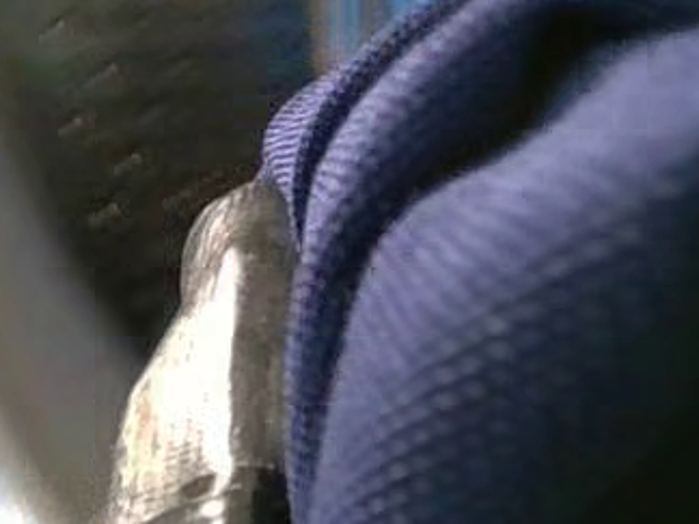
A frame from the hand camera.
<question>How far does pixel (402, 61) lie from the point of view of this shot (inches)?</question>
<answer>2.4 inches</answer>
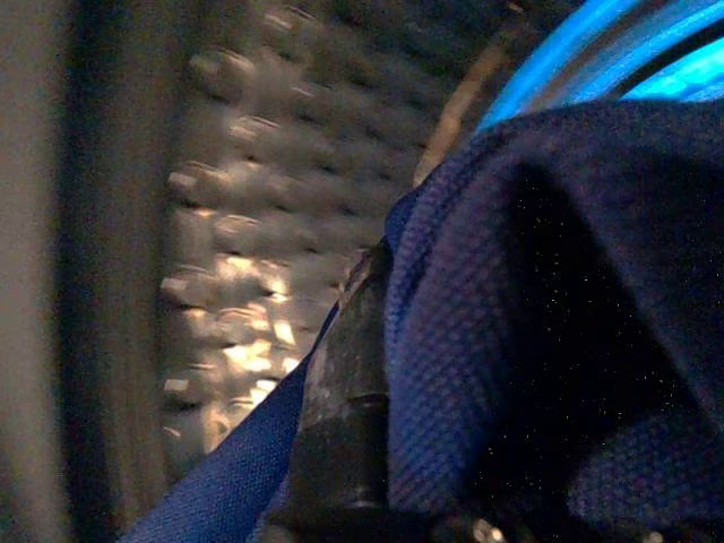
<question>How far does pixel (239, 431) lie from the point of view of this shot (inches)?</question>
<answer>3.5 inches</answer>
